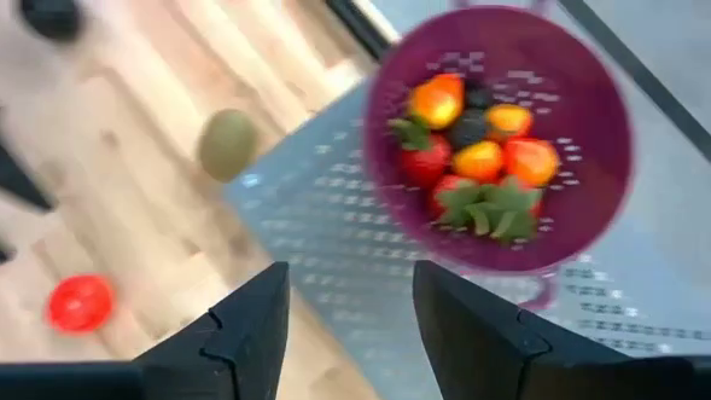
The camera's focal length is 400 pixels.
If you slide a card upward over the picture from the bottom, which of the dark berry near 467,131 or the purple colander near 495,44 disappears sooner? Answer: The dark berry
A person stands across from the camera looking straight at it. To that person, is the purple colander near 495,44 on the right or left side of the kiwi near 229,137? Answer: Left
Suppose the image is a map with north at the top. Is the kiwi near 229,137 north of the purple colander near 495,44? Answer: No
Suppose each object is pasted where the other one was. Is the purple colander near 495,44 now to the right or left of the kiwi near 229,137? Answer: Left
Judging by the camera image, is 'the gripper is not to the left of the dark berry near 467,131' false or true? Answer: False
